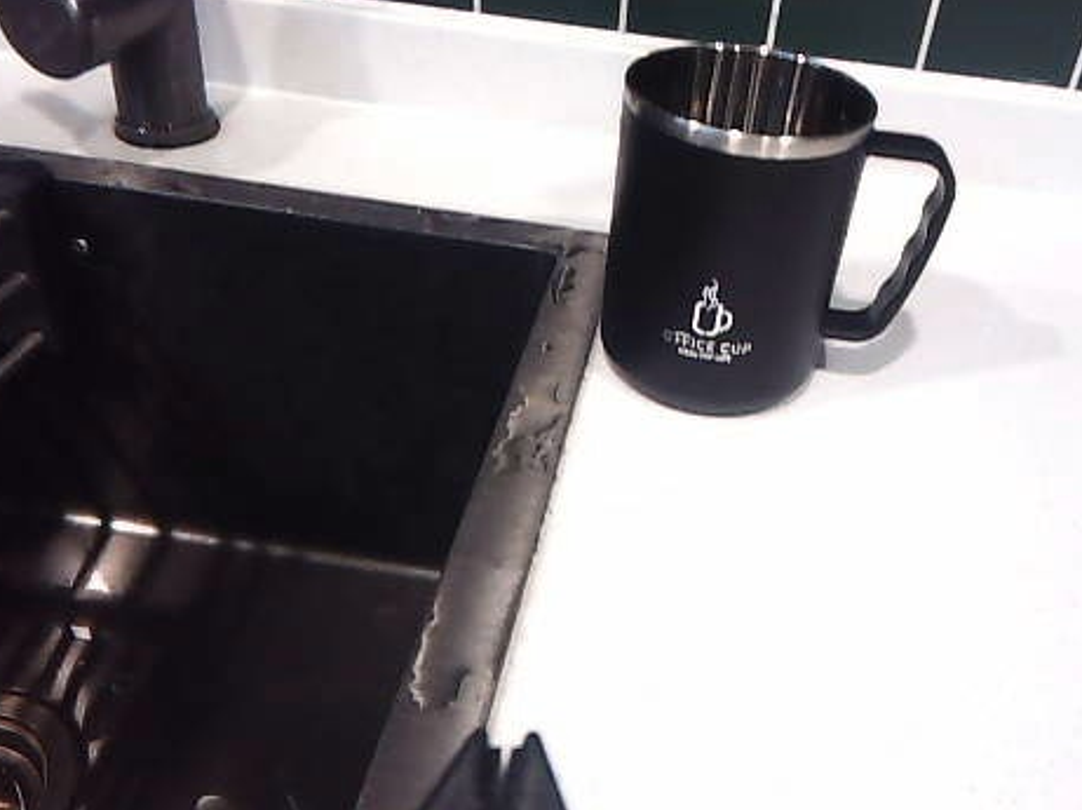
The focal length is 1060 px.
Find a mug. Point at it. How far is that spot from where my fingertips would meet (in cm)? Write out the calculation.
Where the fingertips would meet: pixel (516, 776), depth: about 9.6 cm
Mug: pixel (747, 142), depth: about 32.4 cm
Ahead = object depth - fingertip depth = 32.4 - 9.6 = 22.8 cm
Right of the fingertips: about 4.9 cm
Down from the fingertips: about -10.4 cm
Straight-line distance = sqrt(ahead^2 + right^2 + down^2) = sqrt(22.8^2 + 4.9^2 + (-10.4)^2) = 25.5 cm
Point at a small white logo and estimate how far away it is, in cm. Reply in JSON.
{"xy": [709, 315], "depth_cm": 35.9}
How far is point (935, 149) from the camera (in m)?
0.358
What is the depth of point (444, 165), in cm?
53.5
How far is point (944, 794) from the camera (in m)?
0.269
